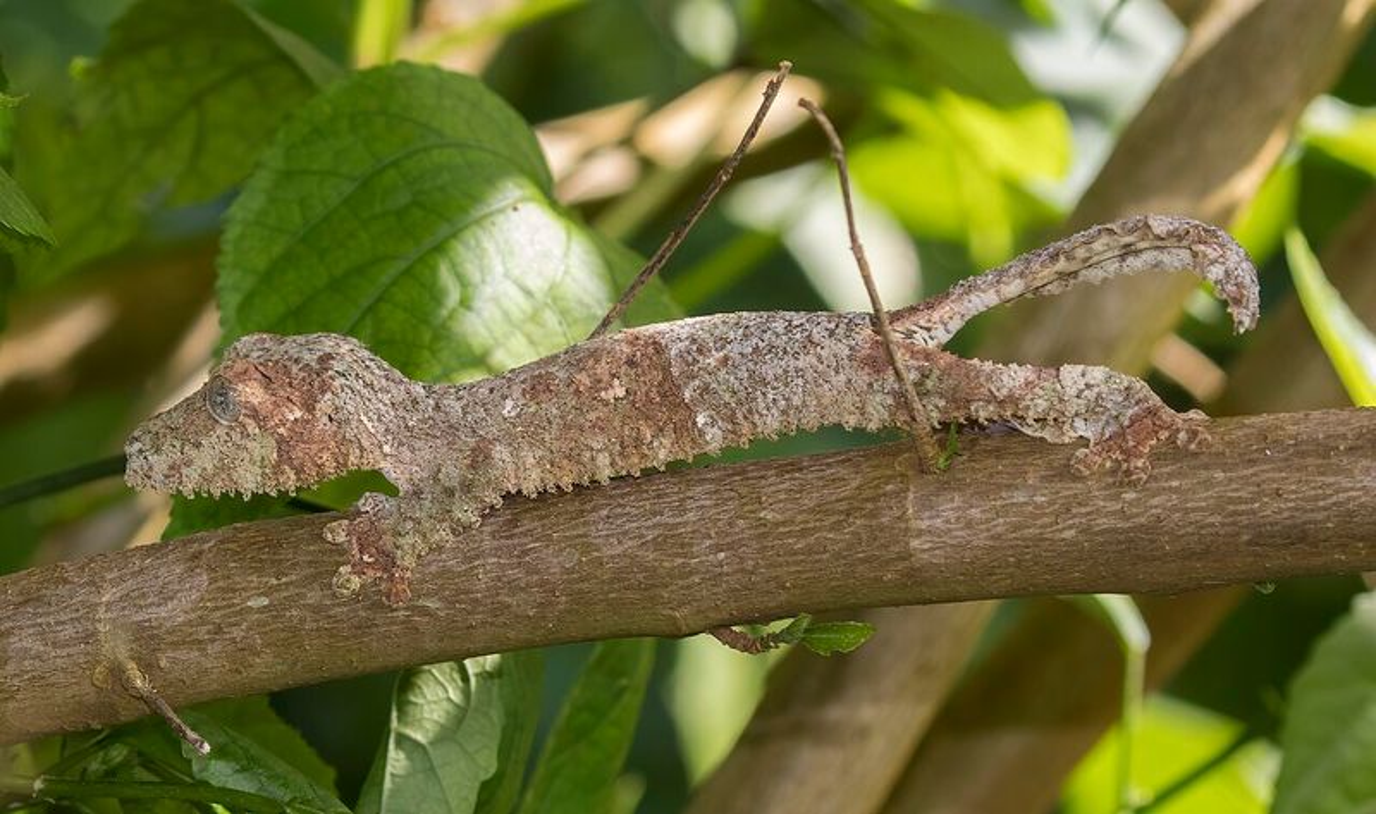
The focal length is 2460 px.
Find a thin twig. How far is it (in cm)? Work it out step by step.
Location: (878, 305)
Edge pixels: (812, 102), (933, 470)
Size in pixels = sqrt((933 - 812)^2 + (470 - 102)^2) = 387 px
Actual size: about 4.7 cm
Depth = focal length * actual size / size in pixels = 2460 * 4.7 / 387 = 29.9 cm
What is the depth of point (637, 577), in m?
0.304
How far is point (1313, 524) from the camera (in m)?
0.285
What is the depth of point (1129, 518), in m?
0.290
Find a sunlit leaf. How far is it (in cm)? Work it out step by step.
Location: (415, 236)
Edge pixels: (226, 233), (638, 260)
Size in pixels = sqrt((638 - 226)^2 + (260 - 233)^2) = 413 px
Actual size: about 6.1 cm
Depth = focal length * actual size / size in pixels = 2460 * 6.1 / 413 = 36.3 cm
